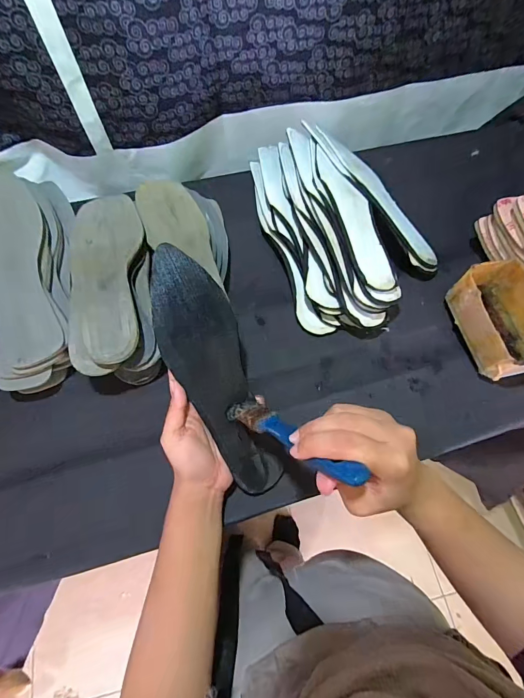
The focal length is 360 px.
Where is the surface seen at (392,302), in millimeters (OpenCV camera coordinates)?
(154, -55, 420)

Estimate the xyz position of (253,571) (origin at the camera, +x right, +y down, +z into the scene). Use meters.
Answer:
(-0.012, 0.327, 0.523)

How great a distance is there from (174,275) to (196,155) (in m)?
0.49

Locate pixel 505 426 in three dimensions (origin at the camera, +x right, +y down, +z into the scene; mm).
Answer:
(283, 90, 415)

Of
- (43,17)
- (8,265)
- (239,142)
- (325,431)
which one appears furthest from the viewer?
(239,142)

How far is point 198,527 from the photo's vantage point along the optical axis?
12.97 inches

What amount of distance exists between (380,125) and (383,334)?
0.59 m

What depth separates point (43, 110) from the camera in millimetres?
535

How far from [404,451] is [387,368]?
217 millimetres

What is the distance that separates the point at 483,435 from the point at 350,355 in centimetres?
17.4

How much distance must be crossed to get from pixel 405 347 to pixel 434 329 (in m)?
0.05

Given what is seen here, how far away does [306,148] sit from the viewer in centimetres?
49.7

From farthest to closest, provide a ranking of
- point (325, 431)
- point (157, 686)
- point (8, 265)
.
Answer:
point (8, 265)
point (157, 686)
point (325, 431)

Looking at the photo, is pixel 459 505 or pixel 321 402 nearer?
pixel 459 505

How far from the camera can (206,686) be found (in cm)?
30.3

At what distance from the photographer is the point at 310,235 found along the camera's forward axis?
0.46 m

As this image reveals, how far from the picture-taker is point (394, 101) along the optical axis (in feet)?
2.47

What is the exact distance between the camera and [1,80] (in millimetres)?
490

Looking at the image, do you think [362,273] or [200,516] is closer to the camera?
[200,516]

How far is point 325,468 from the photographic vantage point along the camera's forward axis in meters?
0.24

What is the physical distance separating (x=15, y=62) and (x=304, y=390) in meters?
0.58

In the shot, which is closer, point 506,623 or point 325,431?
point 325,431

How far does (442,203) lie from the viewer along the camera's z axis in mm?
634
